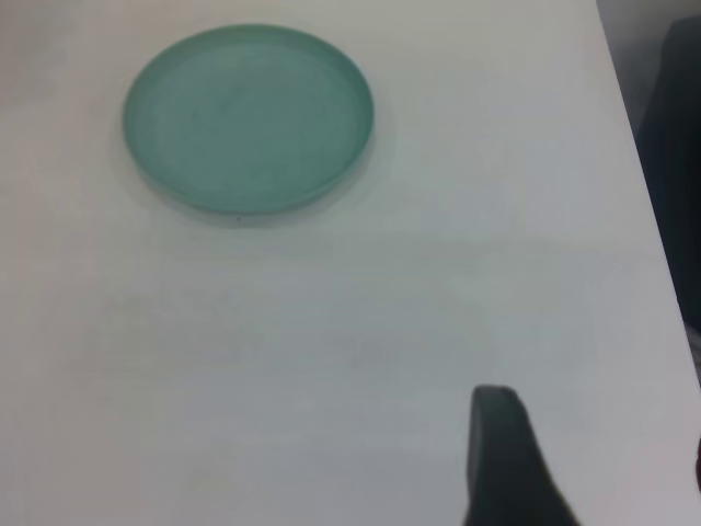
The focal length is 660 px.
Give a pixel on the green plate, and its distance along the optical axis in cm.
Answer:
(246,115), 55.8 cm

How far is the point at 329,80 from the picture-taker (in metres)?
0.580

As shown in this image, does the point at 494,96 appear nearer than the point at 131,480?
No

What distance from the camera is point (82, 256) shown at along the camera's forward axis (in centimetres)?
49.2

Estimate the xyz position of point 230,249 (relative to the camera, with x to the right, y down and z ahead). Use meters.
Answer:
(-0.086, -0.015, 0.500)

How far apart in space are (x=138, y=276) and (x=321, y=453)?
18.5cm

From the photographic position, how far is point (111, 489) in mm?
414

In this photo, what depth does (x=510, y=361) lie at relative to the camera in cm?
46.2

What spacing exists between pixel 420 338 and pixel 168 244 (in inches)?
7.84

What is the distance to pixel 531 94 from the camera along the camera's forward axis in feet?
1.924

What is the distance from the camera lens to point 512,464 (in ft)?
0.315

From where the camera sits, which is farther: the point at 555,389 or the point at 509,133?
the point at 509,133

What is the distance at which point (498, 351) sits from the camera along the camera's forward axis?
0.465 metres

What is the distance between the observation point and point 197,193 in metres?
0.517

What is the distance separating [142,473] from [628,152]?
447 millimetres

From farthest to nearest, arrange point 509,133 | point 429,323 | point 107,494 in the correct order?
1. point 509,133
2. point 429,323
3. point 107,494

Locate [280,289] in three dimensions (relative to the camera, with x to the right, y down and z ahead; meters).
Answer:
(-0.046, 0.016, 0.485)

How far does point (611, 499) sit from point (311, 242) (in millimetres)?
266
